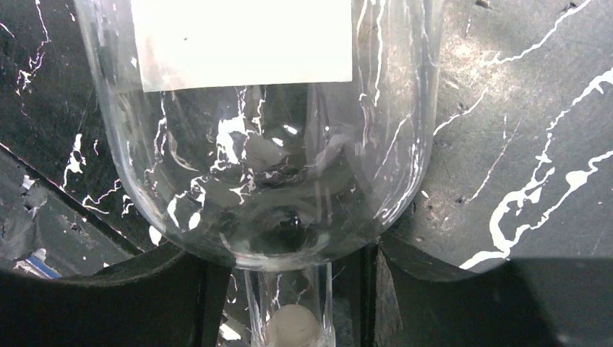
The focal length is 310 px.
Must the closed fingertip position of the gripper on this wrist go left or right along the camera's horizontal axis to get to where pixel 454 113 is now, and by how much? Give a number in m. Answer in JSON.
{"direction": "right", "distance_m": 0.068}

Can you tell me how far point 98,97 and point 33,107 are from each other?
0.159 feet

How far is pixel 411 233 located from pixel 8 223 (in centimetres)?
27.0

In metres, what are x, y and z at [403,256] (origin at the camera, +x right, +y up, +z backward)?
(0.026, -0.022, -0.085)

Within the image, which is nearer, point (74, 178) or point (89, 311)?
point (89, 311)

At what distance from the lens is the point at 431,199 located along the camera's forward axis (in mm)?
141

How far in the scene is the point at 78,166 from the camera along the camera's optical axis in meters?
0.19

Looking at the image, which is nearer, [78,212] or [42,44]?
[42,44]

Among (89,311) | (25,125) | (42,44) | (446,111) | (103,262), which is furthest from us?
(103,262)

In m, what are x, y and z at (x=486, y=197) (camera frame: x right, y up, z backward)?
(0.078, -0.009, -0.135)

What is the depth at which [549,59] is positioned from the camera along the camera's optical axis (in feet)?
0.37

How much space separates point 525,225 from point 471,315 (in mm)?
114

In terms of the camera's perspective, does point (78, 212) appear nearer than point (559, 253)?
No

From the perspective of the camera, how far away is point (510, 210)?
0.440 feet

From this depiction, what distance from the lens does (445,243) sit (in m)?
0.15

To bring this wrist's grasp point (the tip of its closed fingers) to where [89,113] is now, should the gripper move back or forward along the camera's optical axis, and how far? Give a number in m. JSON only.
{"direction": "forward", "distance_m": 0.023}

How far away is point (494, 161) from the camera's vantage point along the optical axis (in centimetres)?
13.0

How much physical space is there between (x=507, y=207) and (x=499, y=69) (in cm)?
5.8

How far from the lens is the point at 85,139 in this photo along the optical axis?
0.18 meters

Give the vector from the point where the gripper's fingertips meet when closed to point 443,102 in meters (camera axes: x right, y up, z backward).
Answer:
(0.064, 0.048, 0.022)

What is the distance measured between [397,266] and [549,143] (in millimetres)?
94

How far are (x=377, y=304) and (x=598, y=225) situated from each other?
111 mm

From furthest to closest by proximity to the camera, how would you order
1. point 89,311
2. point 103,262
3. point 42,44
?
point 103,262 > point 42,44 > point 89,311

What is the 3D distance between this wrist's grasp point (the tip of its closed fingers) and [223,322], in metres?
0.10

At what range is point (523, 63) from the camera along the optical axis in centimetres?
11.6

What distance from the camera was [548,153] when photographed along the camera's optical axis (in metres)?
0.12

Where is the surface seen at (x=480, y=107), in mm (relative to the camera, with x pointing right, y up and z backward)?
(69, 28, -125)
